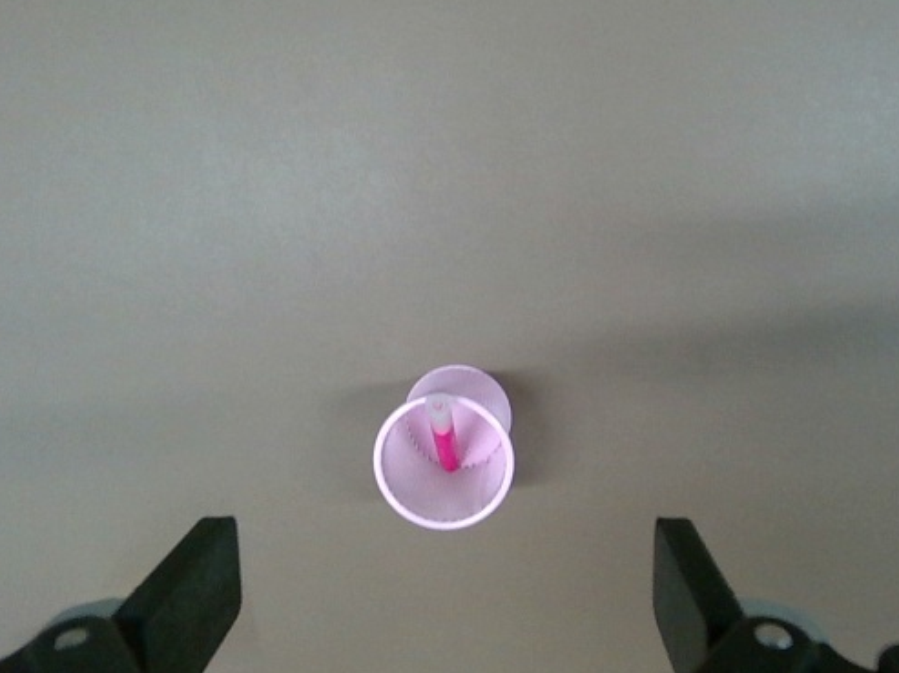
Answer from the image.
the pink marker lateral side vs the fingertips = left
remaining stroke from fingertips to the pink marker (m) = 0.275
